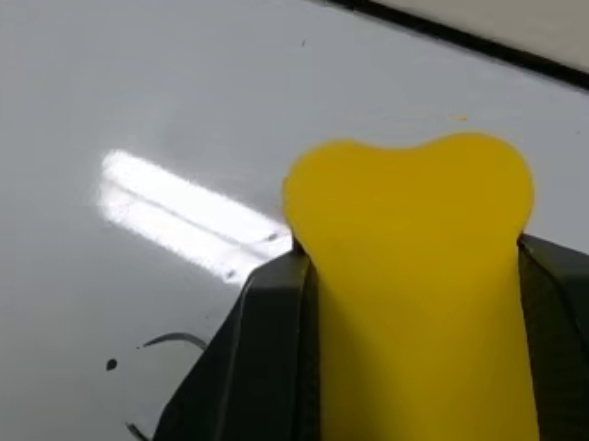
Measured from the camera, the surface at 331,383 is 9.2 centimeters away.
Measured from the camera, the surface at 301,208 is 10.3 centimeters away.
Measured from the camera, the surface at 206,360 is 7.5 centimeters away.
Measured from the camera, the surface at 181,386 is 7.3 centimeters away.
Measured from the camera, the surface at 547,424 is 8.2 centimeters away.
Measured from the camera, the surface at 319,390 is 8.6 centimeters away.
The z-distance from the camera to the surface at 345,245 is 9.9 centimeters.
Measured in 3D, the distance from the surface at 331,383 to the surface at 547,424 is 2.7 centimeters.
